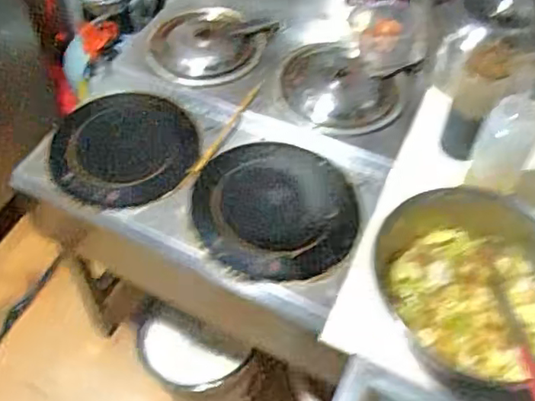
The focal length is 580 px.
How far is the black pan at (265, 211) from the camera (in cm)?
96.9
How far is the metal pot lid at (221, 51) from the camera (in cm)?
124.5
